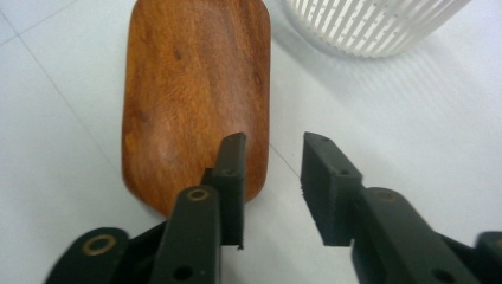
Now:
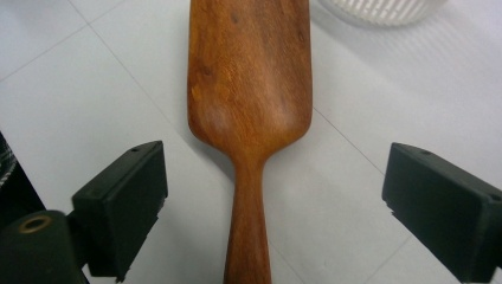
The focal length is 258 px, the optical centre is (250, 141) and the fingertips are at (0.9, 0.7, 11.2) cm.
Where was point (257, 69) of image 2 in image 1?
[202, 119]
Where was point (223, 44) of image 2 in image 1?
[162, 85]
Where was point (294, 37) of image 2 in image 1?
[248, 79]
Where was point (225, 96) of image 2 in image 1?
[162, 150]
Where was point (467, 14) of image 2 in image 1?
[449, 48]
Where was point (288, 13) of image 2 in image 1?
[243, 50]
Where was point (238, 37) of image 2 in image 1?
[181, 77]
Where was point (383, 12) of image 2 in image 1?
[360, 41]
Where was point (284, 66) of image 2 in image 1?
[235, 116]
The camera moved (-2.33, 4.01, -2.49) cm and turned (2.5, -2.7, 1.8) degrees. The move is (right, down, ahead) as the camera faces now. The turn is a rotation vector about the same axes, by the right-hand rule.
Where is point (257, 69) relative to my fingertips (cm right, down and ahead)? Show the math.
In image 1: (202, 119)
Lens distortion: small
With the camera's turn undone = (202, 119) rotated by (-2.5, 2.7, -1.8) degrees = (214, 132)
Parallax in y = 132 − 69 = 63 px
Pixels from centre = 132 − 141 = -9 px
Depth = (focal length × move down − pixels from centre × move ahead) ÷ parallax = (258 × 4.01 − (-9) × (-2.49)) ÷ 63 = (1034.58 − 22.41) ÷ 63 = 1012.17 ÷ 63 = 16.1 cm
Right of the camera = (x − centre x) × depth ÷ focal length = (257 − 250) × 16.1 ÷ 258 = 0.4 cm
Down from the camera = (y − centre y) × depth ÷ focal length = (69 − 141) × 16.1 ÷ 258 = -4.5 cm
From the fingertips = (right, down, depth) − fingertips = (0.4, -4.5, 16.1) − (0.9, 0.7, 11.2) = (-0.5, -5.2, 4.9) cm
If I closed now, would that point be between the fingertips? no
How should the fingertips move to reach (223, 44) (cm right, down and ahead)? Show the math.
In image 1: (162, 85)
Lens distortion: small
With the camera's turn undone = (162, 85) rotated by (-2.5, 2.7, -1.8) degrees = (175, 100)
Parallax in y = 100 − 44 = 56 px
Pixels from centre = 100 − 141 = -41 px
Depth = (focal length × move down − pixels from centre × move ahead) ÷ parallax = (258 × 4.01 − (-41) × (-2.49)) ÷ 56 = (1034.58 − 102.09) ÷ 56 = 932.49 ÷ 56 = 16.7 cm
Right of the camera = (x − centre x) × depth ÷ focal length = (223 − 250) × 16.7 ÷ 258 = -1.7 cm
Down from the camera = (y − centre y) × depth ÷ focal length = (44 − 141) × 16.7 ÷ 258 = -6.3 cm
From the fingertips = (right, down, depth) − fingertips = (-1.7, -6.3, 16.7) − (0.9, 0.7, 11.2) = (-2.6, -7.0, 5.5) cm
If I closed now, would that point be between the fingertips? no
